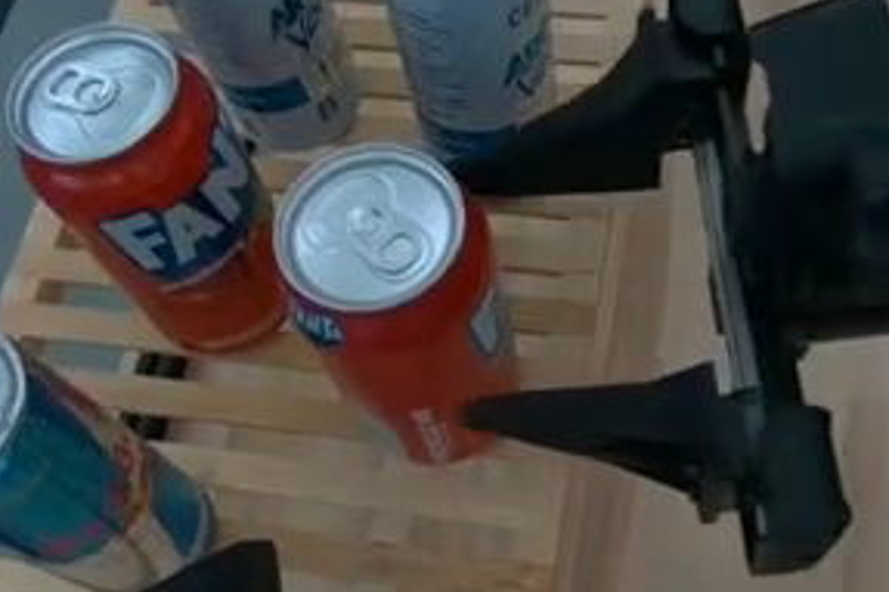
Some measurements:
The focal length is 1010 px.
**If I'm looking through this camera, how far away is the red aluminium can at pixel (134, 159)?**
~29.9 centimetres.

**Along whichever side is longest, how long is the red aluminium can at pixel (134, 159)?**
~12.0 centimetres.

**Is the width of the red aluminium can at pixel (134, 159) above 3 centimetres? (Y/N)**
Y.

